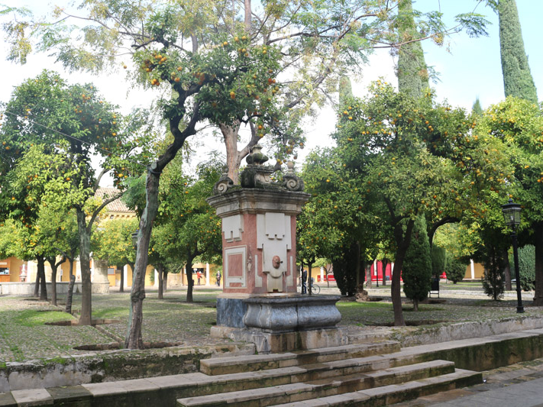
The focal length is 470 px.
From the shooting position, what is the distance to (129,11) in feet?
52.4

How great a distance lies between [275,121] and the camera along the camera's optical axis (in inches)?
413

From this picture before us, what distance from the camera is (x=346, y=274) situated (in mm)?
25920

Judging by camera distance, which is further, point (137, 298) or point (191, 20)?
point (191, 20)

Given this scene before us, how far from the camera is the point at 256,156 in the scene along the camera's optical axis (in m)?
9.03

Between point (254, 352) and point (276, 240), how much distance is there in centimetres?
219

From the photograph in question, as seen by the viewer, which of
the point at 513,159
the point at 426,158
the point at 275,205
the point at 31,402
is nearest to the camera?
the point at 31,402

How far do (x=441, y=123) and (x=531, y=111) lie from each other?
33.6ft

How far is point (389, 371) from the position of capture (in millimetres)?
7368

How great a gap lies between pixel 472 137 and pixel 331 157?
363 centimetres

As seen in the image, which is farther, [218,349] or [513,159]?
[513,159]

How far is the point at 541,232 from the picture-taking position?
18.7m

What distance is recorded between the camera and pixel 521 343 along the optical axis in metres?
10.2

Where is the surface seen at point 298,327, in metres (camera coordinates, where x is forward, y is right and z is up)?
(7.61, 0.44, -2.01)

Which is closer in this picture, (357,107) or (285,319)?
(285,319)

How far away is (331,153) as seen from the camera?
1320 cm

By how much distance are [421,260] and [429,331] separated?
9847mm

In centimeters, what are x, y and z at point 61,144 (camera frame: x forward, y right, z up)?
(1292, -580, 162)

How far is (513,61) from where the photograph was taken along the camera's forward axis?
1162 inches

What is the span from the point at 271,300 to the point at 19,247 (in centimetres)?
2279

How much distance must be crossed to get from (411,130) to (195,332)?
23.3 feet

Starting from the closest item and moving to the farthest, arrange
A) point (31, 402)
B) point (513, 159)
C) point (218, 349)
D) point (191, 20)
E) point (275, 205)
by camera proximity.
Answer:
point (31, 402) → point (218, 349) → point (275, 205) → point (191, 20) → point (513, 159)

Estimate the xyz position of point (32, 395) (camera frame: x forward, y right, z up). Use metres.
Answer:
(5.29, -2.70, -2.18)
